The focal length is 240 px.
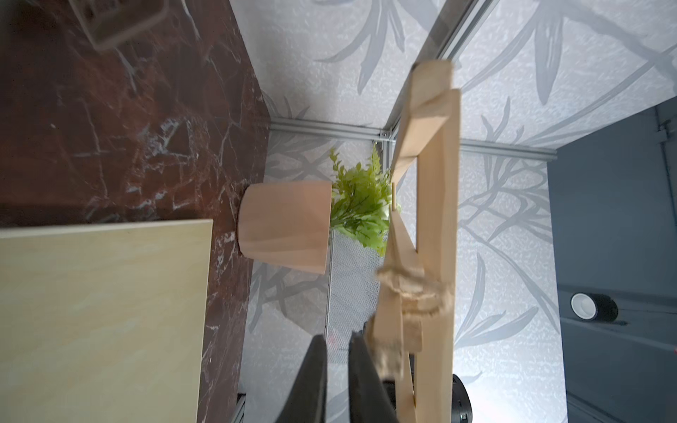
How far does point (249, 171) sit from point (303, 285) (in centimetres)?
34.7

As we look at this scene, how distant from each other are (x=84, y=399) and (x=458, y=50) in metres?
0.60

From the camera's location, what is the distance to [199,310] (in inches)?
12.49

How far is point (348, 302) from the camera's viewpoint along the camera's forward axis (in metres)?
0.69

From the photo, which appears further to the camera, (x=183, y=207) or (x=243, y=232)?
(x=243, y=232)

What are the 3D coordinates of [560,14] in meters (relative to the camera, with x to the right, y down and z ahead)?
(0.368, -0.301, 0.389)

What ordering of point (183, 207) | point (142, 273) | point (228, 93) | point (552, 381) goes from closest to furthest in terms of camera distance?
point (142, 273) < point (183, 207) < point (228, 93) < point (552, 381)

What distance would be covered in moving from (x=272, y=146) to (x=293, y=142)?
0.07 metres

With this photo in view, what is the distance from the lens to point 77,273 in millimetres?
151

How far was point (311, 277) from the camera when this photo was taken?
2.298 feet

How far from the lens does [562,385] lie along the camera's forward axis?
27.69 inches

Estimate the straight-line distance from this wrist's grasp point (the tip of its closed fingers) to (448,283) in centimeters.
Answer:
8.5

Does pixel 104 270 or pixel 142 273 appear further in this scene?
pixel 142 273

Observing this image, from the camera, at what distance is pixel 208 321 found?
0.38 meters

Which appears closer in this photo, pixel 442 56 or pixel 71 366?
pixel 71 366

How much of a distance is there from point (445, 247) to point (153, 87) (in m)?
0.28

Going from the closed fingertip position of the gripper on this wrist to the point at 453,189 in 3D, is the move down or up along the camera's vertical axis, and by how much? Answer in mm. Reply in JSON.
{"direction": "up", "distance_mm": 62}

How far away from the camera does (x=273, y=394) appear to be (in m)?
0.65

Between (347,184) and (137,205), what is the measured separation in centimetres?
37.0

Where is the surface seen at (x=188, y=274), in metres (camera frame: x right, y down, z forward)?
(-0.178, 0.072, 0.285)

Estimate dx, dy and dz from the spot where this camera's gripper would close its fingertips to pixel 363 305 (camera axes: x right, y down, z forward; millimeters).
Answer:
(78, 211, 599)

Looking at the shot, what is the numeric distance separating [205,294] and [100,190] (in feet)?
0.64

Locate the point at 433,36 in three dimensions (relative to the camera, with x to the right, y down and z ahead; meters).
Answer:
(0.180, -0.306, 0.444)

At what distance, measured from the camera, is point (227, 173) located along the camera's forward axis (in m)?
0.41

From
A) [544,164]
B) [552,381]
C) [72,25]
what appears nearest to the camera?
[72,25]

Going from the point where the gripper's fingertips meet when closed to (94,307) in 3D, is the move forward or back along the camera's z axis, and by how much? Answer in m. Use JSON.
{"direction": "forward", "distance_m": 0.071}

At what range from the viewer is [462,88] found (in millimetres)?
570
